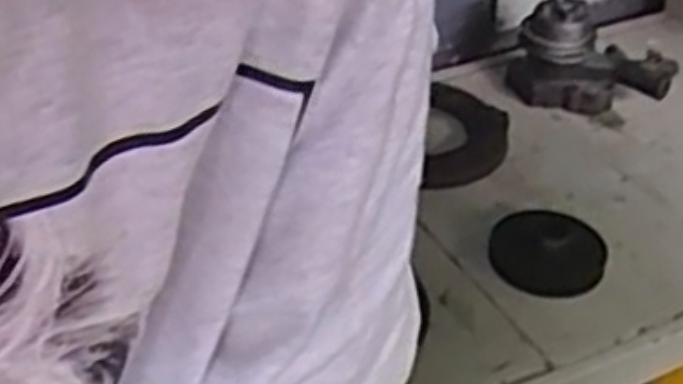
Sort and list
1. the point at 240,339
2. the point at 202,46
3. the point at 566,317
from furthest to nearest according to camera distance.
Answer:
1. the point at 566,317
2. the point at 240,339
3. the point at 202,46

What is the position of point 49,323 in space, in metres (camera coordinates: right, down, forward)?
(-0.067, 0.030, 0.262)

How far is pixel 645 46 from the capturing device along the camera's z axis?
170.3 centimetres

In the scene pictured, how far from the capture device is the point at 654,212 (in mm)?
1439

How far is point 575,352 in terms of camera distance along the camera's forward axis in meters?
1.24

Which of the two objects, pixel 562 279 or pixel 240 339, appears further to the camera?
pixel 562 279

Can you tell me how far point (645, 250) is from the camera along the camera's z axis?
1379 millimetres

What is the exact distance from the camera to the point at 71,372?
278 millimetres

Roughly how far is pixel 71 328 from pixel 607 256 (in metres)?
1.15

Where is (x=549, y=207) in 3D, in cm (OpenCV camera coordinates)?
(26.4, 1.9, 143.3)

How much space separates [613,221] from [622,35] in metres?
0.43

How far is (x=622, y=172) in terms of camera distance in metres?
1.50

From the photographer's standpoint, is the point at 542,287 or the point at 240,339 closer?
the point at 240,339

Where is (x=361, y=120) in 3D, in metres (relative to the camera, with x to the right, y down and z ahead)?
(0.005, -0.019, 0.292)

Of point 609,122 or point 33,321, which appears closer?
point 33,321

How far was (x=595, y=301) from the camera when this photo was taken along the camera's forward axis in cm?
130.4

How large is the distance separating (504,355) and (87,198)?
102.2cm

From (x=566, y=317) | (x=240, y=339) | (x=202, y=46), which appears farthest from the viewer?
(x=566, y=317)

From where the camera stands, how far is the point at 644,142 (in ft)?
5.07

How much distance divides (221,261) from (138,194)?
0.04 meters

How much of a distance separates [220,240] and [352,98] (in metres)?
0.05

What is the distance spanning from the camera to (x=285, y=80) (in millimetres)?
270
